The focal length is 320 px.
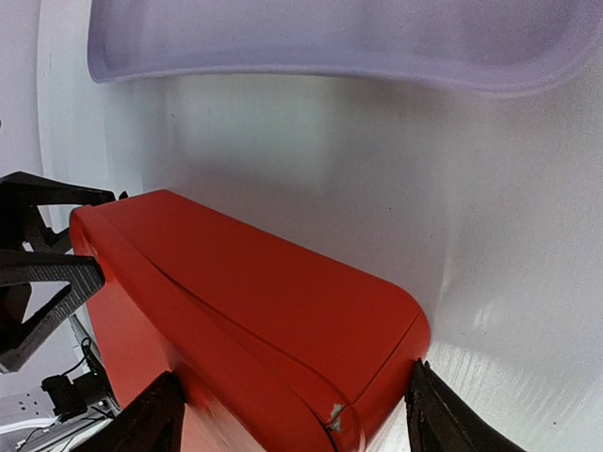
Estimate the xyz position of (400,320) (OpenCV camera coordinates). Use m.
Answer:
(0.032, 0.029, 0.093)

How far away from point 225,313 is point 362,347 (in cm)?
3.9

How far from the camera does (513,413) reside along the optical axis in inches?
3.39

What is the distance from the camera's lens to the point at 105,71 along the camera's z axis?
0.676 feet

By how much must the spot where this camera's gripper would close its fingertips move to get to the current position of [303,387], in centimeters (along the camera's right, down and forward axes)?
(0.3, -1.6, -2.6)

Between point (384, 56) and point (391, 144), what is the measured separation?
28mm

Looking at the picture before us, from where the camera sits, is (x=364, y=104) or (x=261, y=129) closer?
(x=364, y=104)

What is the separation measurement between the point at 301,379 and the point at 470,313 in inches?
2.35

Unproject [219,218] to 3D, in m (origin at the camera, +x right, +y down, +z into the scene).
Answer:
(-0.035, -0.004, 0.149)

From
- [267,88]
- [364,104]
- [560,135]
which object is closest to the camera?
[560,135]

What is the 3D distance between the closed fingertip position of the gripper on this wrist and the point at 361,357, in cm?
3.0

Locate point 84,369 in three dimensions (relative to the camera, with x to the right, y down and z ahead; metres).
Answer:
(-0.443, 0.302, 0.538)

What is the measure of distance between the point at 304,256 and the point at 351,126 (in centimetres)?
5.1

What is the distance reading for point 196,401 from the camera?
8.0 centimetres

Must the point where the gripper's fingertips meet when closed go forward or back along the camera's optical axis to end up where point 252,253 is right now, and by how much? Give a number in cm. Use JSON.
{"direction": "forward", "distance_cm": 2.8}

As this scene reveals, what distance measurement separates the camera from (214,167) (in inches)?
5.91

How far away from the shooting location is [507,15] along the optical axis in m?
0.06

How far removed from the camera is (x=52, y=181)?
0.16 metres

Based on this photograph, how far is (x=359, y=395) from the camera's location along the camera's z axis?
0.07m

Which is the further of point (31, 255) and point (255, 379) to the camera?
point (31, 255)

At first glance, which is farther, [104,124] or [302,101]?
[104,124]

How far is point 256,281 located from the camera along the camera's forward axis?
4.09 inches

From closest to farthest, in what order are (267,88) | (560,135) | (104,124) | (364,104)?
(560,135) < (364,104) < (267,88) < (104,124)

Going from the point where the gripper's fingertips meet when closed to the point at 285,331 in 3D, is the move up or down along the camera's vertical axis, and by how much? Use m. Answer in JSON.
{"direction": "up", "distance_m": 0.024}

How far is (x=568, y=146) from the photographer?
6.2 cm

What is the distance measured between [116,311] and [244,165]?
0.270 ft

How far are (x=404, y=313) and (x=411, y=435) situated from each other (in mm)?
42
